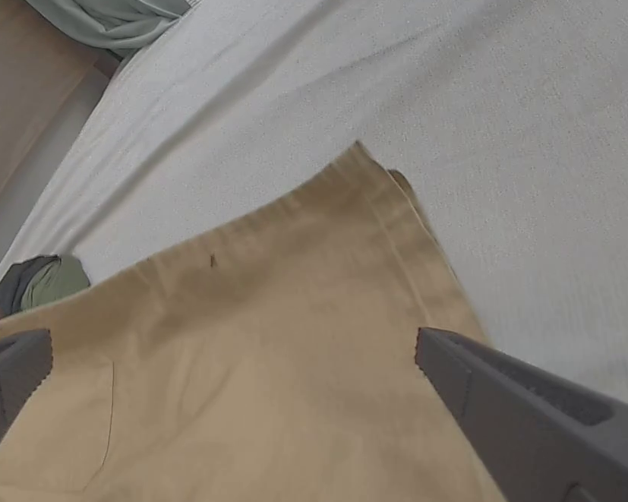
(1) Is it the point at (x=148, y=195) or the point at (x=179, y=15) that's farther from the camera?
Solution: The point at (x=179, y=15)
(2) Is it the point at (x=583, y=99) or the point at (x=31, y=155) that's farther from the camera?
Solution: The point at (x=31, y=155)
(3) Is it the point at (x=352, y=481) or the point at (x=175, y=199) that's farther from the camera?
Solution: The point at (x=175, y=199)
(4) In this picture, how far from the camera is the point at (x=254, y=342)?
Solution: Around 0.256 m
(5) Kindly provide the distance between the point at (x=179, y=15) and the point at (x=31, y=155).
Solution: Around 0.621 m
